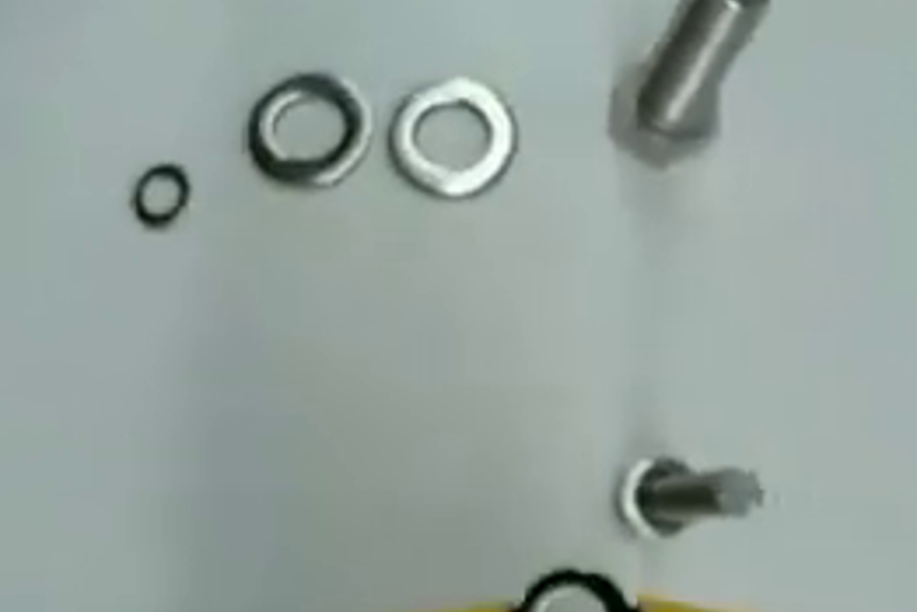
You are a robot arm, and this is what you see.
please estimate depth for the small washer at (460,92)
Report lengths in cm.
20.5 cm
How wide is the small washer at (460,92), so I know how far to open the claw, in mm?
34 mm
